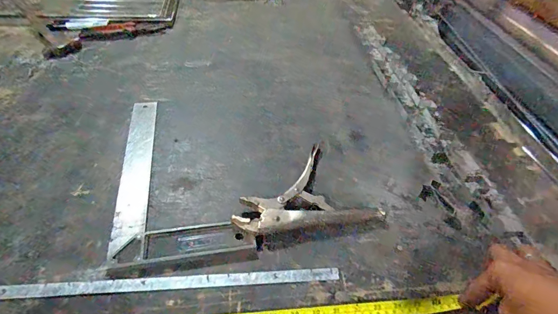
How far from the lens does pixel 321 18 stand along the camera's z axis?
0.98 m

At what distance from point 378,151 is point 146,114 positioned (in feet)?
1.44

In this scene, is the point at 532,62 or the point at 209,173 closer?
the point at 209,173

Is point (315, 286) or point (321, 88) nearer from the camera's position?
point (315, 286)

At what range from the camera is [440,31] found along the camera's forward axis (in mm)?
1415

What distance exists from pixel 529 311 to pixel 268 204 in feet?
1.01

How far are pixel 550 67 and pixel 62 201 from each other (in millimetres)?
1446

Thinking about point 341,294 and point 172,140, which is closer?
point 341,294

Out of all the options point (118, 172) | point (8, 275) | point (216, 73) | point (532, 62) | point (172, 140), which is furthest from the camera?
point (532, 62)

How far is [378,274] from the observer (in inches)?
17.22

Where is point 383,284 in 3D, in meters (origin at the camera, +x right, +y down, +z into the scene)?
(0.135, 0.163, 0.430)

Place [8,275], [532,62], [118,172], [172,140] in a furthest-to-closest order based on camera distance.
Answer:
[532,62], [172,140], [118,172], [8,275]

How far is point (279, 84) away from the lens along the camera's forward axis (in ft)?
2.38

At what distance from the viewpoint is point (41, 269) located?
410mm

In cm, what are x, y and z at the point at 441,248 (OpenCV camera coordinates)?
(22.8, 12.9, 46.7)

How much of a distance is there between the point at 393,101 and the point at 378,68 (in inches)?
4.86

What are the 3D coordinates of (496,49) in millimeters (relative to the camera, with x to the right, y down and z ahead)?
(829, -407, 1271)

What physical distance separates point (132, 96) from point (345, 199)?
18.25 inches

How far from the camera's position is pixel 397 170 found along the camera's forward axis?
0.58 metres

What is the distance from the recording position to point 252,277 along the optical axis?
422 mm

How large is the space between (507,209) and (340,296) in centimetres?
31.1

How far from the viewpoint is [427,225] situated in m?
0.49

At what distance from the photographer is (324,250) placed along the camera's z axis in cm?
44.9
